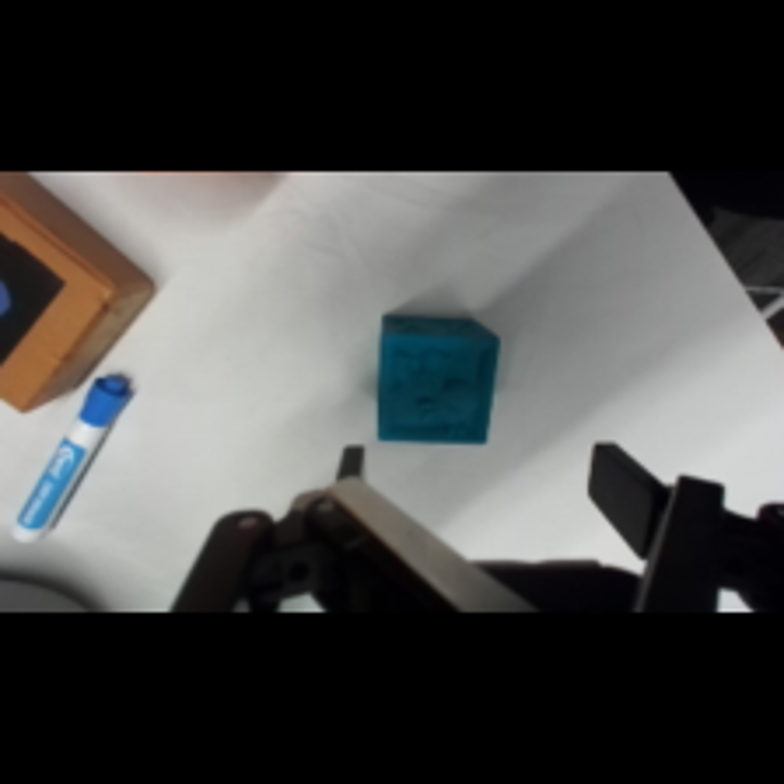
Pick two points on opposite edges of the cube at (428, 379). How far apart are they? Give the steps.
Real size ≈ 5.4 cm
Endpoints: (379, 379), (495, 379)
Size in the image = 495 - 379 = 116 px
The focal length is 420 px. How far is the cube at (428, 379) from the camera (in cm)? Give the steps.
Distance from the camera = focal length * real size / size in the image = 420 * 5.4 / 116 = 19.6 cm
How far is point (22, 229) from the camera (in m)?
0.187
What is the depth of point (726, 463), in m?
0.282
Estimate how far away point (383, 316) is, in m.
0.239
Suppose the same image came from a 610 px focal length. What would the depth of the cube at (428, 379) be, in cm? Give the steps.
Distance from the camera = focal length * real size / size in the image = 610 * 5.4 / 116 = 28.4 cm
